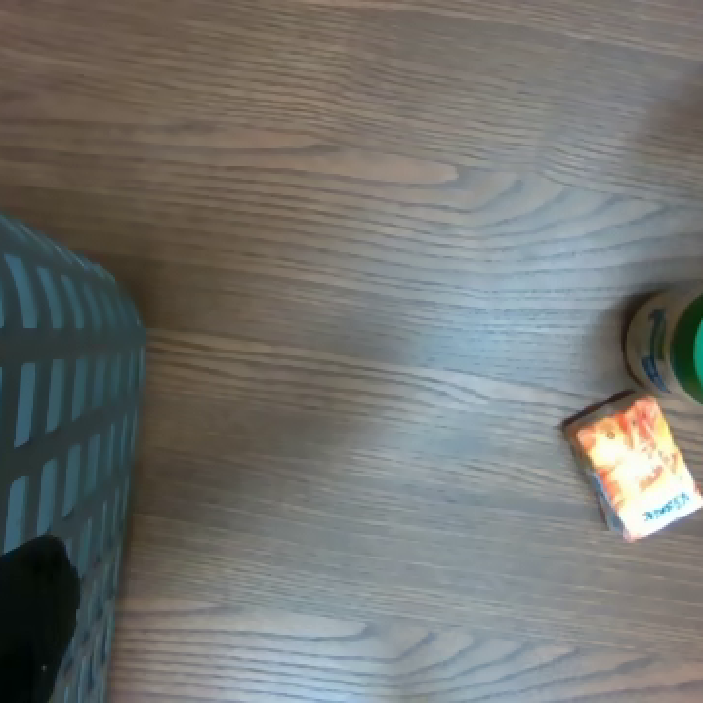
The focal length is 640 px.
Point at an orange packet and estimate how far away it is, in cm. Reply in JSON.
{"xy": [627, 455], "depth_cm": 36.4}
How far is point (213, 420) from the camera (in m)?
0.38
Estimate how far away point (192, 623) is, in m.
0.39
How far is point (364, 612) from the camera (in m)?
0.39
